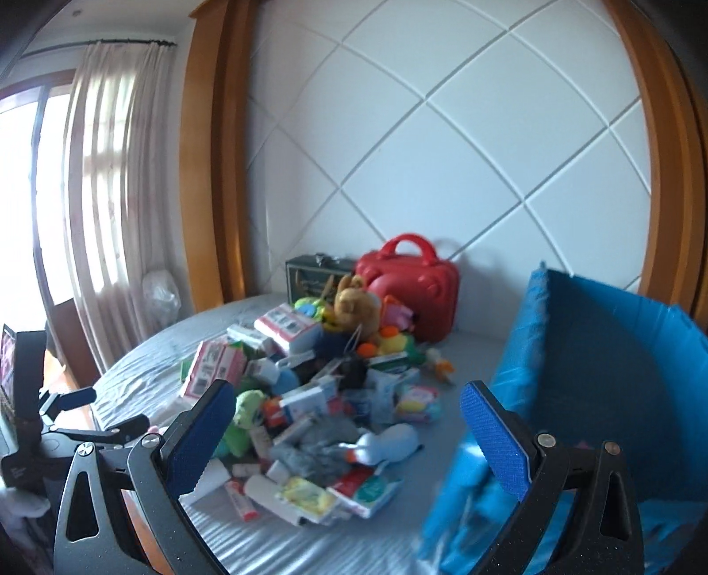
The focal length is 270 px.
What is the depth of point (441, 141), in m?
0.658
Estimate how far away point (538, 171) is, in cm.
55.1
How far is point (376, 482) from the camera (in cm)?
32.8
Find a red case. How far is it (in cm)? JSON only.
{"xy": [426, 282], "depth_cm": 66.6}
